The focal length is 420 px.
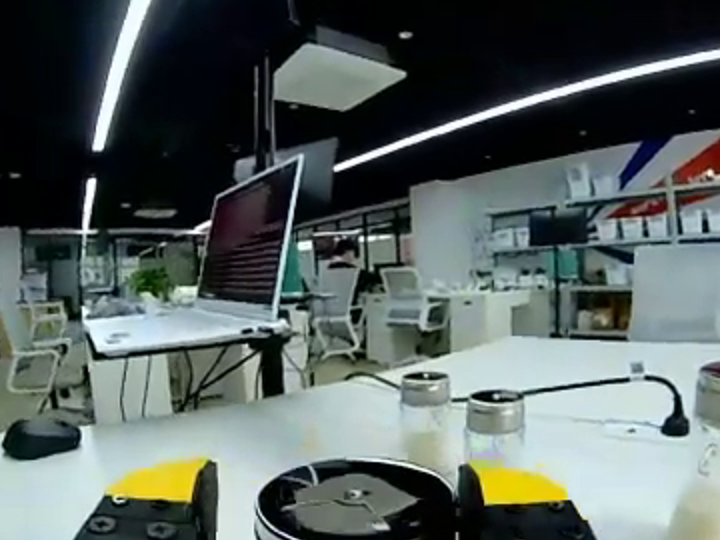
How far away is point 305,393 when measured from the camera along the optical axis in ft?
2.138

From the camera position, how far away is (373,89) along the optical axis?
3365 millimetres

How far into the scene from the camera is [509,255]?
5344mm

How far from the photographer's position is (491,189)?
566.4 centimetres

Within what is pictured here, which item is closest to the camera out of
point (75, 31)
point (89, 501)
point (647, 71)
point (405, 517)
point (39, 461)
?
point (405, 517)

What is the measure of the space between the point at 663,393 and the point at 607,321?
4.664 metres

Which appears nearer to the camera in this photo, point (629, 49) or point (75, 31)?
point (75, 31)

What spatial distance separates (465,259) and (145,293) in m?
4.235

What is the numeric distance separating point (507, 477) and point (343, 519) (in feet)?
0.137

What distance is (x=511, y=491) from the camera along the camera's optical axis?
85mm

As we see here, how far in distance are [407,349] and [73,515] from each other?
3.822 meters

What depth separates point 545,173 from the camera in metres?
5.232

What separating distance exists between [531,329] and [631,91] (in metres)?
2.843

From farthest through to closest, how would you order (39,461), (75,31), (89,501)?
1. (75,31)
2. (39,461)
3. (89,501)

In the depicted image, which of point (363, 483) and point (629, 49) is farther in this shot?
point (629, 49)

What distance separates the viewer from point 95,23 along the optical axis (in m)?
2.326

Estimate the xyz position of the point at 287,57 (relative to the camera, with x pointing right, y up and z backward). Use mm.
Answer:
(-533, 1606, -2855)

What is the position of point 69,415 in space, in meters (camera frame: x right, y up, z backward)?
(-1.745, -0.877, -1.992)

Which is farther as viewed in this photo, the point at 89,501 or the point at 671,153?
the point at 671,153

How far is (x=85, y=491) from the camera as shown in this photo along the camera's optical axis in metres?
0.280

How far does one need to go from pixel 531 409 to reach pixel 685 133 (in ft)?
17.744

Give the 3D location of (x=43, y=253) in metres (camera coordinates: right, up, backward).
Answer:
(-4.277, 0.246, -4.539)

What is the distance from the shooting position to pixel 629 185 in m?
4.436
